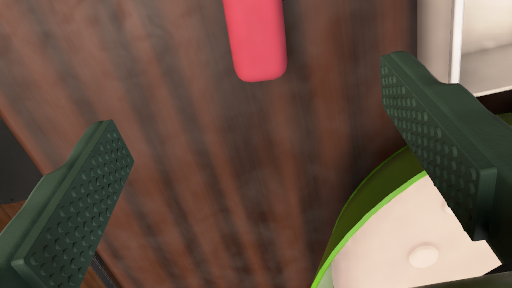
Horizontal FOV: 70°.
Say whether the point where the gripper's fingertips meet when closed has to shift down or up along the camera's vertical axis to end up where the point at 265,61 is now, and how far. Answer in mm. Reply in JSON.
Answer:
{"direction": "up", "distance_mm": 60}

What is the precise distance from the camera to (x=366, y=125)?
1.297 feet

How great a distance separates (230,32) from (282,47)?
4.7 cm

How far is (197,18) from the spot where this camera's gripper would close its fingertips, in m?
0.22

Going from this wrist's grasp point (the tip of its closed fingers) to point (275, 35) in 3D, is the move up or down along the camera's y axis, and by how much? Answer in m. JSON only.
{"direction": "up", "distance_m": 0.080}

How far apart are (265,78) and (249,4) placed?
0.220 ft

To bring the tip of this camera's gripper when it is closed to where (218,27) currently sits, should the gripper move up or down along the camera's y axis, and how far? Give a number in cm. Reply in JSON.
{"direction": "up", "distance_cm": 9.4}

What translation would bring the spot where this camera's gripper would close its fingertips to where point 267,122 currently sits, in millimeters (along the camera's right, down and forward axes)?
(16, -11, 246)

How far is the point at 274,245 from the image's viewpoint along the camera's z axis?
0.50 m

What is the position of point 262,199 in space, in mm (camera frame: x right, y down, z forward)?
(8, 68, 450)

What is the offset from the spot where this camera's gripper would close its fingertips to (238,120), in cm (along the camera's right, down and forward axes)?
(-1.5, -1.3, 24.4)

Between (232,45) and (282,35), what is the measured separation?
0.04 meters

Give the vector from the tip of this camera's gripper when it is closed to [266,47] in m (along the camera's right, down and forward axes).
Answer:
(0.013, -0.071, 0.170)

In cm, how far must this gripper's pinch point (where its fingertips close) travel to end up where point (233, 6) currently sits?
18.3

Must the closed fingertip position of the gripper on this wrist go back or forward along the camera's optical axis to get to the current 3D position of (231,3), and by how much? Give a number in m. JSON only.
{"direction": "forward", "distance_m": 0.152}

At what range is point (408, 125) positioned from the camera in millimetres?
115

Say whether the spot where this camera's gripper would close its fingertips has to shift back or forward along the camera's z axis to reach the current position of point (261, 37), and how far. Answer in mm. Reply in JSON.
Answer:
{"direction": "forward", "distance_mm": 166}

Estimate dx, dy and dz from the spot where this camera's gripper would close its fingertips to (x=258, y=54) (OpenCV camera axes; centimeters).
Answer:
(0.6, -6.5, 17.4)

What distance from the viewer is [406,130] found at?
120 mm

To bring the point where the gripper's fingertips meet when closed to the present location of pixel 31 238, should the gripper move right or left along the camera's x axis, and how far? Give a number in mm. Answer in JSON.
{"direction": "left", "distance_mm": 54}
